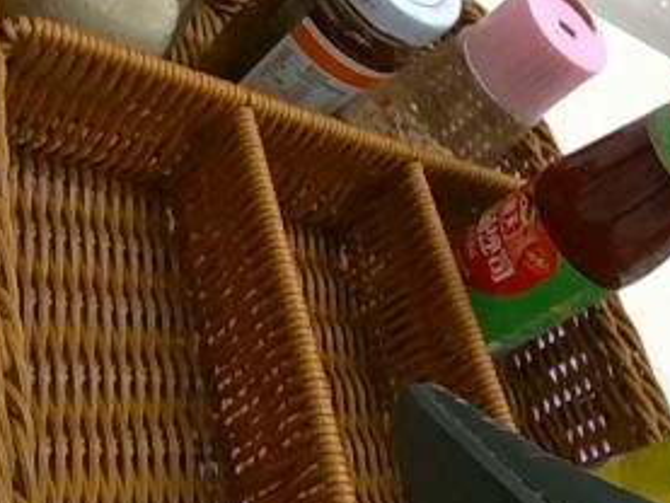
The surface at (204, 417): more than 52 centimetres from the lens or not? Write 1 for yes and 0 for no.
0
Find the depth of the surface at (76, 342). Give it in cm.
28.6 centimetres
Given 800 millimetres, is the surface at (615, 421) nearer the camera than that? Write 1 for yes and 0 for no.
1
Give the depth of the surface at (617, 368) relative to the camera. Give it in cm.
40.3 centimetres
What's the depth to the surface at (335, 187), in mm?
380 millimetres
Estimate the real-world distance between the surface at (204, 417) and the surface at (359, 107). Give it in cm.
14.6 centimetres
